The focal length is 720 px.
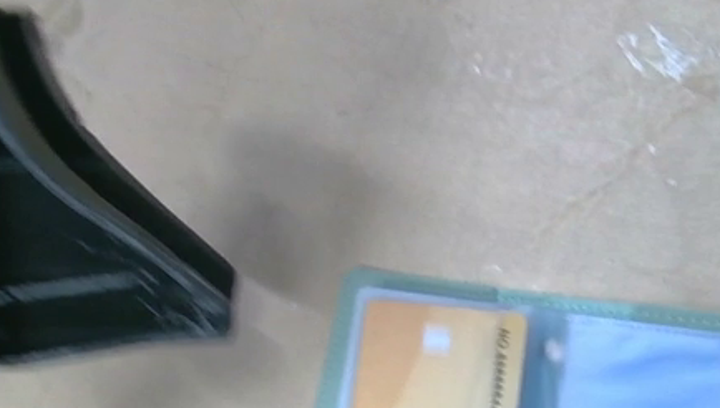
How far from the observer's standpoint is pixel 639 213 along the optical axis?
215 mm

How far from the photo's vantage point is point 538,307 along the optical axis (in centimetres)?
22.3

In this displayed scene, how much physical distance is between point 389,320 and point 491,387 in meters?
0.040

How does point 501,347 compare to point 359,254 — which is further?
point 359,254

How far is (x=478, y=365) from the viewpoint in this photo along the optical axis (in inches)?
8.44

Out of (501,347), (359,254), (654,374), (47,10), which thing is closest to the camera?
(654,374)

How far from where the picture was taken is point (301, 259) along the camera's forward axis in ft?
0.918

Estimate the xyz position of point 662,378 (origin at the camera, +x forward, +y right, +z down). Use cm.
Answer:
(19.1, 8.0, 4.7)

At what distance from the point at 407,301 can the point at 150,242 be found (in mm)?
84

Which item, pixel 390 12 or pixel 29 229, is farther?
pixel 390 12

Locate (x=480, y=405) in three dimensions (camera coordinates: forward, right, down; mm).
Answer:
(211, 36, 60)

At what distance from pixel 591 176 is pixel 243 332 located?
145 mm

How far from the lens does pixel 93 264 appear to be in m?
0.218

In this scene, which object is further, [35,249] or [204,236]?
[204,236]

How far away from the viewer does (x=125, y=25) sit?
1.245 feet

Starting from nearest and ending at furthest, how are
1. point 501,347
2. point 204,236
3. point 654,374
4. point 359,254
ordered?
1. point 654,374
2. point 501,347
3. point 359,254
4. point 204,236

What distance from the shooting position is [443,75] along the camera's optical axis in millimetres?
264

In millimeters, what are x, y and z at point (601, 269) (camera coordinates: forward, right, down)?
(217, 72, 20)

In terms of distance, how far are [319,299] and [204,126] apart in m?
0.106

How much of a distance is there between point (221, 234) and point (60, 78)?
0.167m

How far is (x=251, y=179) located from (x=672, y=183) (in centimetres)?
16.3

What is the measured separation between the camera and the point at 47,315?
0.219 meters

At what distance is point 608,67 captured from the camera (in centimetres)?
23.2
